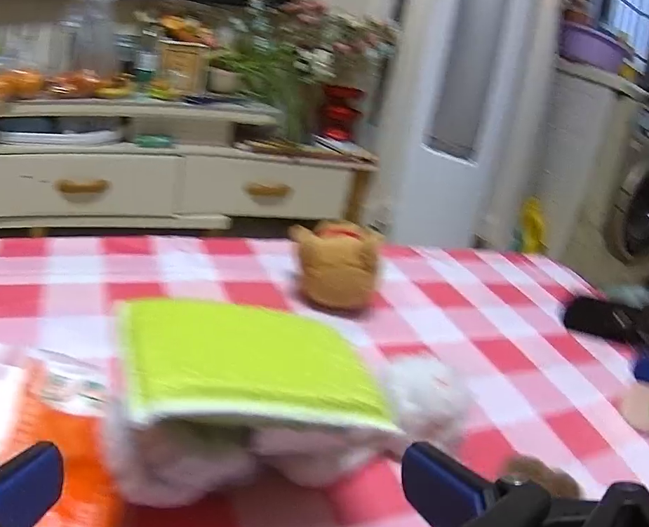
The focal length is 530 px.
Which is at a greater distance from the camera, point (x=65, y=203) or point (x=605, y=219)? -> point (x=605, y=219)
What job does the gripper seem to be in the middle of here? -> Handling soft items on a table
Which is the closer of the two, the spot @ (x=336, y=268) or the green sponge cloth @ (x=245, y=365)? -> the green sponge cloth
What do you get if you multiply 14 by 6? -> 84
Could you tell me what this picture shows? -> A table with a red and white checked cloth holds a bright green padded item, a small brown plush toy and an orange packet, with a pale drawer cabinet and flowers behind and dark gripper parts at the edges.
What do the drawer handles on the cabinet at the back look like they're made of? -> Gold-coloured metal, by the look of it
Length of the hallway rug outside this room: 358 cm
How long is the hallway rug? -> 358 cm
